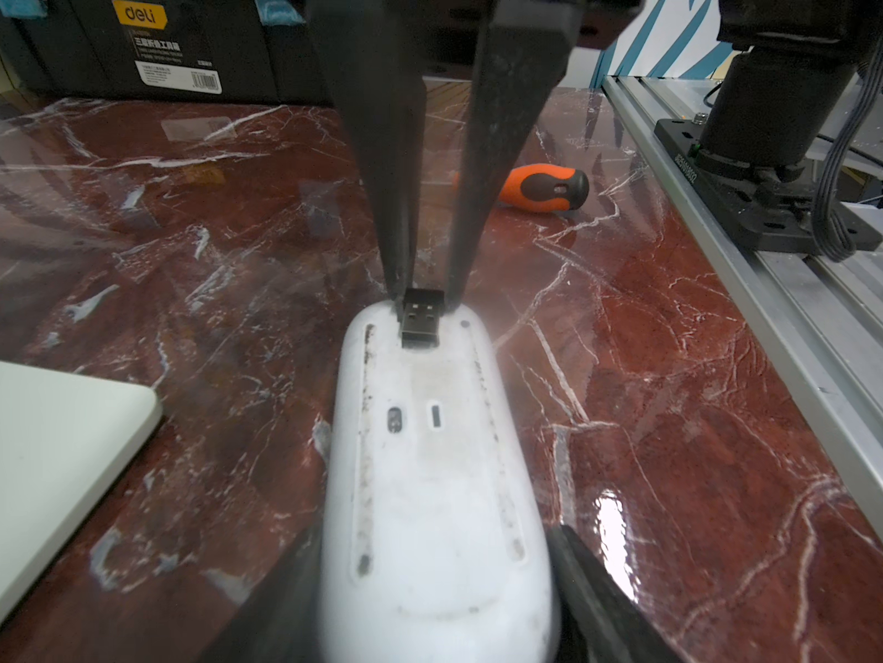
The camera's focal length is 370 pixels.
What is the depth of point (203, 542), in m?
0.11
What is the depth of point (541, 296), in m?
0.18
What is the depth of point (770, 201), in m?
0.22
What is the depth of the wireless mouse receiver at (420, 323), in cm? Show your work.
Physical size ~ 2.2 cm
Edge pixels: (418, 349), (423, 288)
Apparent size = sqrt((423 - 418)**2 + (349 - 288)**2) = 61 px
Depth = focal length * physical size / apparent size = 370 * 2.2 / 61 = 13.3 cm
